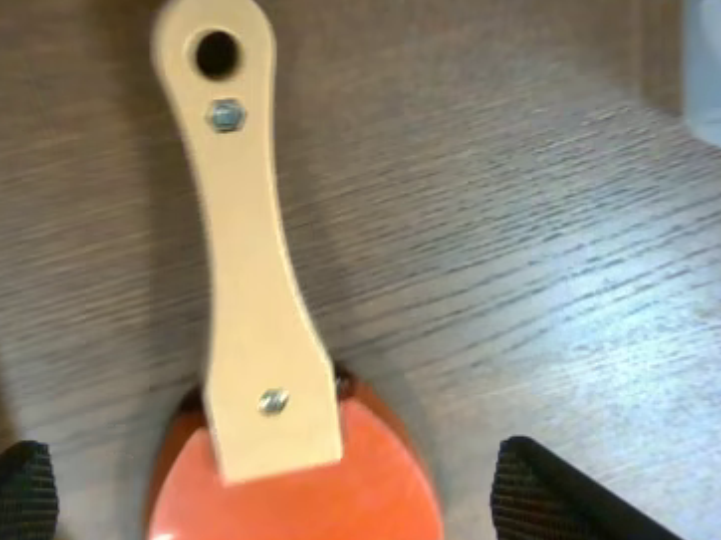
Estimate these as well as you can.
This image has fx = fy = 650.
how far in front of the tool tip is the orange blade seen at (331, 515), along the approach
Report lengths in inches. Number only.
2.7

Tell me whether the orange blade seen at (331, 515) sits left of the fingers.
Nope.

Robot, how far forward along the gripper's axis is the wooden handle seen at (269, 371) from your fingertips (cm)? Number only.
6.4

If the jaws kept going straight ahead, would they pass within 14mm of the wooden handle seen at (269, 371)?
Nope.

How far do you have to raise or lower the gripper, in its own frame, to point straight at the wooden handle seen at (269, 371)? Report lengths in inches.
down 1.2

